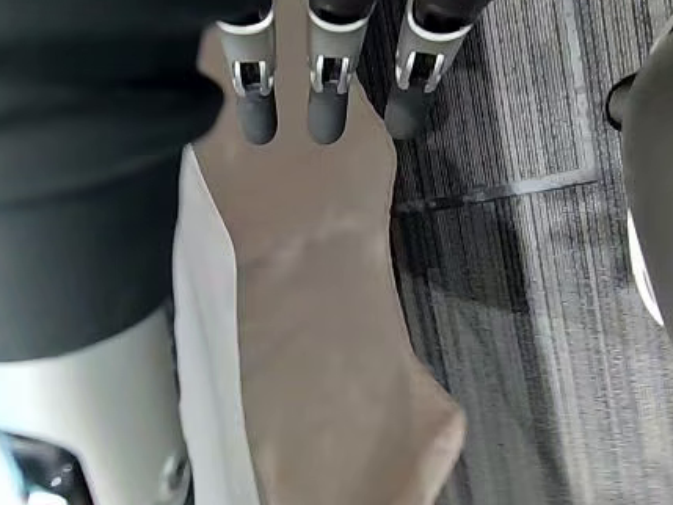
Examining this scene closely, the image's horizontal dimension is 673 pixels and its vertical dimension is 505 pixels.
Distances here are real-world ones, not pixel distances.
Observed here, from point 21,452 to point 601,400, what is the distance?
78.7cm

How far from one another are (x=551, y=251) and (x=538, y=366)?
17.5cm

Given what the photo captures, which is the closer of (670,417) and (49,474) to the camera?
(49,474)

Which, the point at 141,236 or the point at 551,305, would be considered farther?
the point at 551,305

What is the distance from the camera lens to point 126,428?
7.1 cm

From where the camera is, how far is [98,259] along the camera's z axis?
0.059m

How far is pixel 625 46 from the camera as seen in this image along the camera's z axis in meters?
0.595

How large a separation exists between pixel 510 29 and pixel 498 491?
707 millimetres

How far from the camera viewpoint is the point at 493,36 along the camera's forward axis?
0.641 m

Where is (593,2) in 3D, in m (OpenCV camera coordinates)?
(0.307, -0.301, 0.593)

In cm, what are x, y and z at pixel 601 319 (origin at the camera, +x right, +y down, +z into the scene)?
(35.9, 9.1, 68.1)

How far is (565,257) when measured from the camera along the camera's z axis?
2.226 ft

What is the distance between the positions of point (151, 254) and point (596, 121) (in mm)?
676

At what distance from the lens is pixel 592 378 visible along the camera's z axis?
2.312 ft

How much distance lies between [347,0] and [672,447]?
2.623ft

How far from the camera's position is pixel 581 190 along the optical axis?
0.650 metres

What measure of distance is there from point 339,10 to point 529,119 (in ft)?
1.958

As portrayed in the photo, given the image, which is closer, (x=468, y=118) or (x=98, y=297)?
(x=98, y=297)

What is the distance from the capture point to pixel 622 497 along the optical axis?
2.395 ft

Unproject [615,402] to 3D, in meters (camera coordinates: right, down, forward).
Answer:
(0.388, 0.210, 0.700)

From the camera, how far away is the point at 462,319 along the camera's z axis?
757mm
